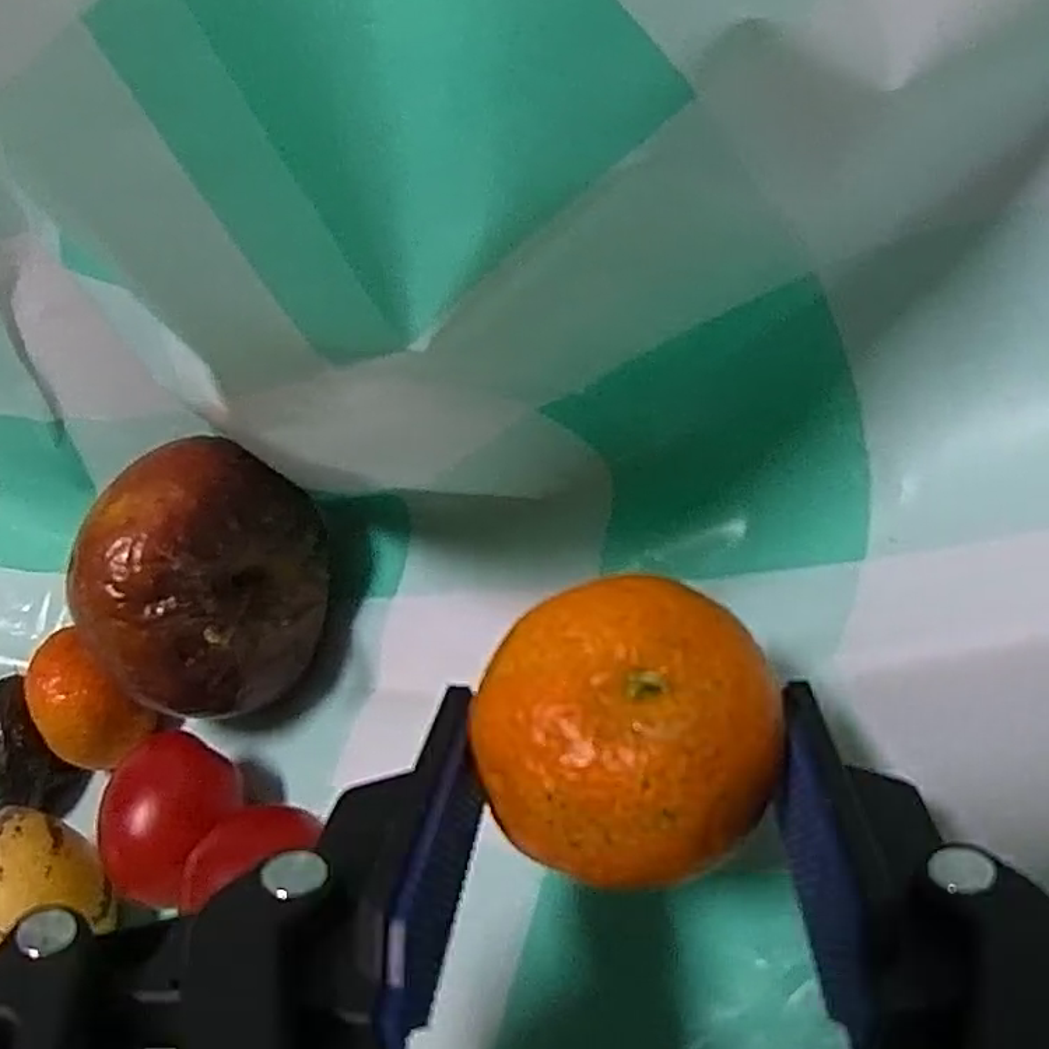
Would shoving the apple leftward bring it closer to the middle of the picture? no
From the viewpoint of someone facing the lens, which side is the orange tangerine located at [630, 728] on when compared to the apple, right or left? left
To make 'the apple is ___ the camera than the orange tangerine located at [630, 728]' false, which would you put in the blank, farther from or closer to? closer to
To touch the apple, would the camera have to travel farther than the orange tangerine located at [630, 728] is from it? yes
